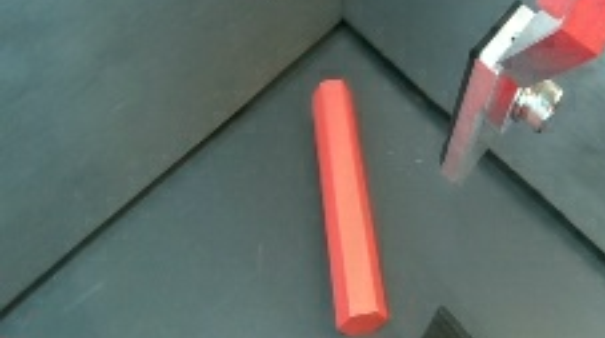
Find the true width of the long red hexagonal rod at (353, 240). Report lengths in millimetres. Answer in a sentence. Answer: The real width of the long red hexagonal rod at (353, 240) is roughly 32 millimetres.
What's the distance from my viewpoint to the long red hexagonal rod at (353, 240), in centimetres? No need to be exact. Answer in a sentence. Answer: From the viewpoint of this photo, the long red hexagonal rod at (353, 240) is 28 centimetres away.
